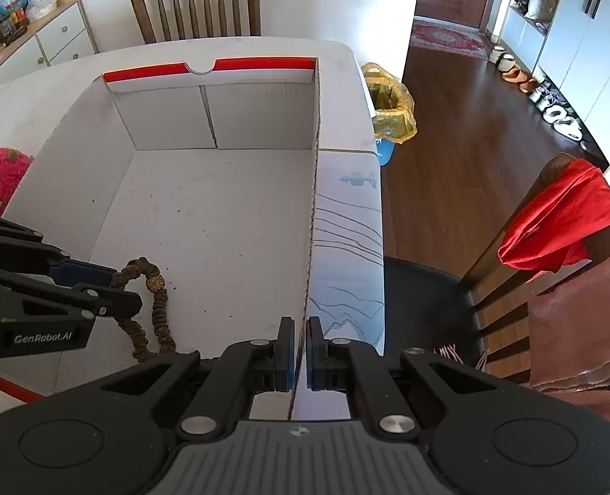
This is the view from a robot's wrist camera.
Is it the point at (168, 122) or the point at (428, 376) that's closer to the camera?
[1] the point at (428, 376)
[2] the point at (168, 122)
1
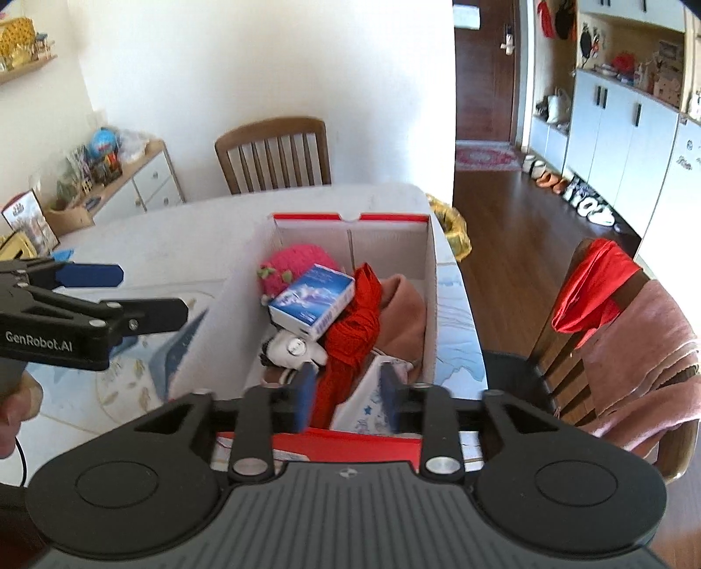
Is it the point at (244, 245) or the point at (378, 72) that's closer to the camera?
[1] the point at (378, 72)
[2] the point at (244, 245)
2
